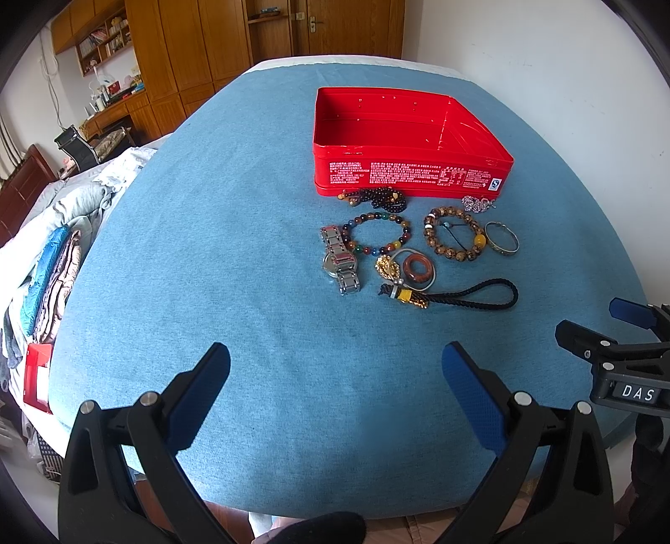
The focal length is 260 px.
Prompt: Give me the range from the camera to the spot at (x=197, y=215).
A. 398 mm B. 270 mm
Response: B

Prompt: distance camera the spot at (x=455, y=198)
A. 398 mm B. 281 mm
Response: B

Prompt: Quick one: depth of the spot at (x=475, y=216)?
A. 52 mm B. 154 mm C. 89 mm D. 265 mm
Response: D

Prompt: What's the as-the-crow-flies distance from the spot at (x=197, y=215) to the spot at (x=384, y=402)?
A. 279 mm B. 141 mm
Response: A

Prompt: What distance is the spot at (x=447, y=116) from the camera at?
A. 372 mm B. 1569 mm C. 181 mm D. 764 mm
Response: A

